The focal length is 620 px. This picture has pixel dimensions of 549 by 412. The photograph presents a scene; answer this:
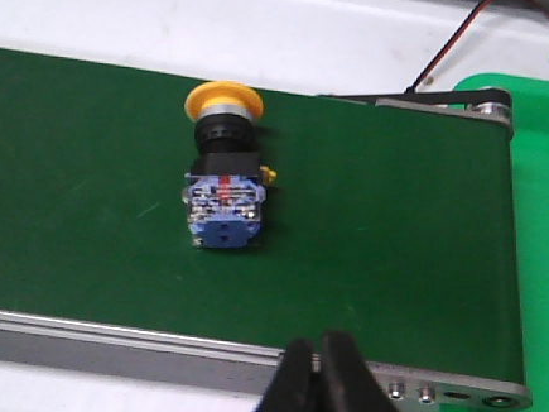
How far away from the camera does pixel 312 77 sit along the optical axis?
0.450 metres

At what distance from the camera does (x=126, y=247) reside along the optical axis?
11.58 inches

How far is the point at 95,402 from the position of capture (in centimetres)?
32.5

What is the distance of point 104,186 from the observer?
309 millimetres

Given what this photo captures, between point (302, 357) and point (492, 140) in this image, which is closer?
point (302, 357)

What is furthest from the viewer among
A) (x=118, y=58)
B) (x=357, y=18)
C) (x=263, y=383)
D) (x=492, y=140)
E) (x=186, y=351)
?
(x=357, y=18)

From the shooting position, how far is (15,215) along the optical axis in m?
0.299

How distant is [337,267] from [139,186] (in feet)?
0.345

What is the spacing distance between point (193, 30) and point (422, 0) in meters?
0.185

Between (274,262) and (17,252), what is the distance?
11.6cm

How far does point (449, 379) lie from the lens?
0.873ft

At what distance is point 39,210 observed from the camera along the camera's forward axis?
30.1 centimetres

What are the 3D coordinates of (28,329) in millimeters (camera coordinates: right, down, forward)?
(-106, 53, 278)

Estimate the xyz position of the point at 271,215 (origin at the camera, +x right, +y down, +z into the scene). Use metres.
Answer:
(-0.001, 0.005, 0.306)

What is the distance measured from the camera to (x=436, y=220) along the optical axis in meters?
0.310

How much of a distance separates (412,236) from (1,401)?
22.2 centimetres

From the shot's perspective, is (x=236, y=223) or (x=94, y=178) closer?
(x=236, y=223)

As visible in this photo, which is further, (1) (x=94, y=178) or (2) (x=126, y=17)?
(2) (x=126, y=17)

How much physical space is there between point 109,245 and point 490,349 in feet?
0.592

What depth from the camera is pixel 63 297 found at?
0.921 feet

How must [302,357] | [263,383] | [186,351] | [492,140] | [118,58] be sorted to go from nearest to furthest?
[302,357]
[186,351]
[263,383]
[492,140]
[118,58]

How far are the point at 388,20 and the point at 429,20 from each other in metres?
0.034

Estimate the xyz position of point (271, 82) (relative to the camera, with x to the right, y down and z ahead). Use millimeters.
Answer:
(-2, -88, 445)
